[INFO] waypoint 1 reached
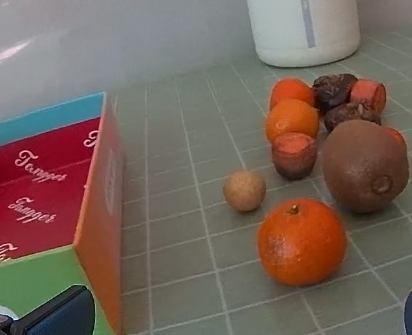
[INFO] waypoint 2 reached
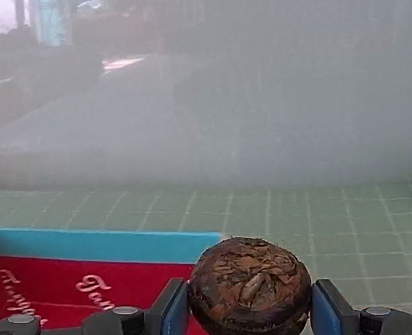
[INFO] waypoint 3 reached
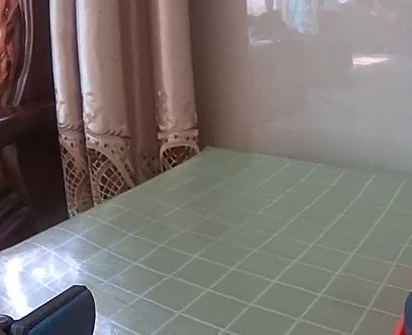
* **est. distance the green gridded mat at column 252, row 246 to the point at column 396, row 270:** 12.2 cm
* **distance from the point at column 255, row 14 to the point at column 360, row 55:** 16.3 cm
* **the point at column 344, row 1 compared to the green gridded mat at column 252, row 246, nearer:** the green gridded mat at column 252, row 246
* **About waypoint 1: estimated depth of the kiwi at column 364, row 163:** 23.9 cm
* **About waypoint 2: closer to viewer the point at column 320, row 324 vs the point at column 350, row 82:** the point at column 320, row 324
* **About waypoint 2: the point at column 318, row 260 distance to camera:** 34.8 cm
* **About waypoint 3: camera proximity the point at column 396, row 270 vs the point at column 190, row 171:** the point at column 396, row 270
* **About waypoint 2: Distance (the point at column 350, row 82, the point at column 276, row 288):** 38.3 cm
